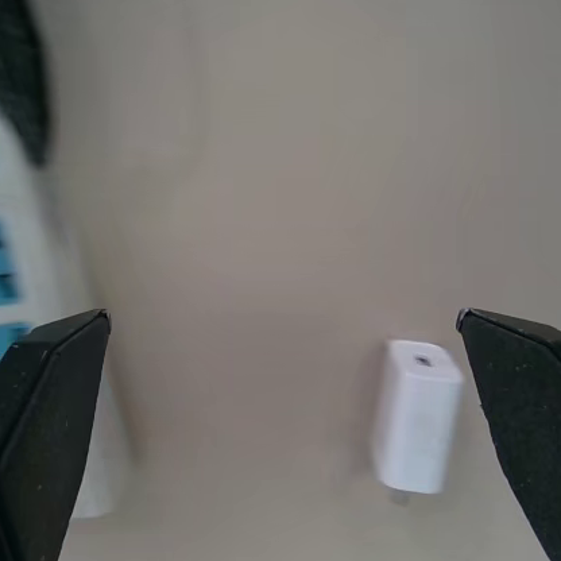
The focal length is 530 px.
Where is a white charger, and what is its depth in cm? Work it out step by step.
Location: (420, 393)
Opposite edges: (402, 492), (429, 344)
Size in pixels = sqrt((429 - 402)**2 + (492 - 344)**2) = 150 px
True size ~ 5.6 cm
Depth = focal length * true size / size in pixels = 530 * 5.6 / 150 = 19.8 cm
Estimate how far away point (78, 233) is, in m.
0.217
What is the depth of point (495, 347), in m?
0.090
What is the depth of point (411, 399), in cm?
18.5
